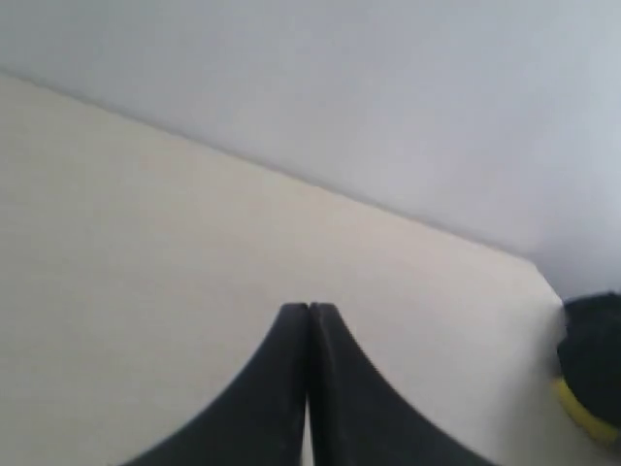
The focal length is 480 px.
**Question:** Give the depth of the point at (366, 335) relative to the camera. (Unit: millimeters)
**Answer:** 580

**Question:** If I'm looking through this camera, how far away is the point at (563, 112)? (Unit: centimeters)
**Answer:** 80.0

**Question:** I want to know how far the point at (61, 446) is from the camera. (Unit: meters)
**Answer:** 0.327

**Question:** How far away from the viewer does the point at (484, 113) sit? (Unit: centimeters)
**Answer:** 77.3

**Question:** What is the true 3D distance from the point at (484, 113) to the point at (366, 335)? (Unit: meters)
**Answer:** 0.422

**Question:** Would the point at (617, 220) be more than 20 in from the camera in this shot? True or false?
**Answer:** True.

